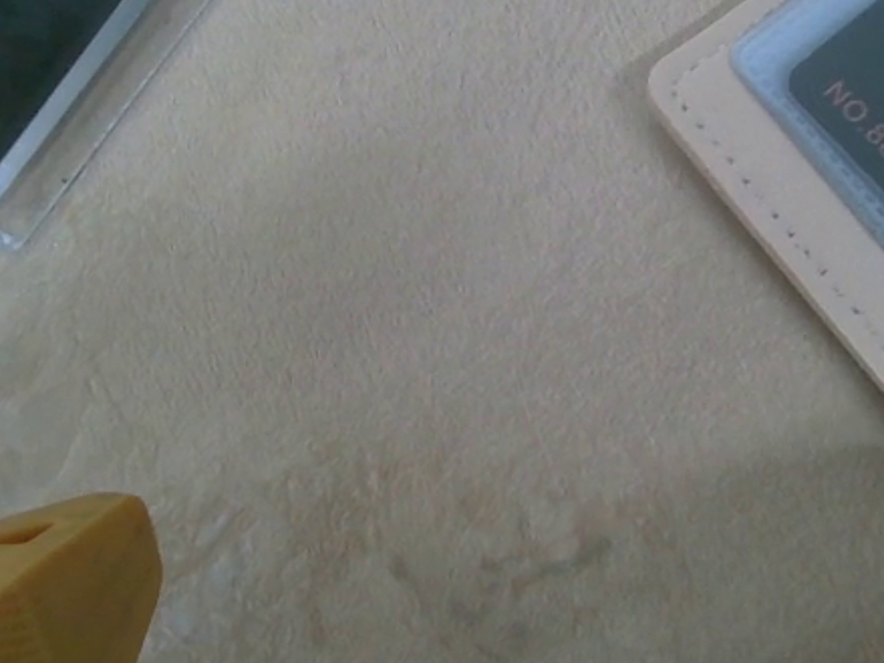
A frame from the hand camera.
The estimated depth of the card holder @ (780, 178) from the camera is 0.104 meters.
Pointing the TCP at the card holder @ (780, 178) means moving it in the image up.
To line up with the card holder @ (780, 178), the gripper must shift right.
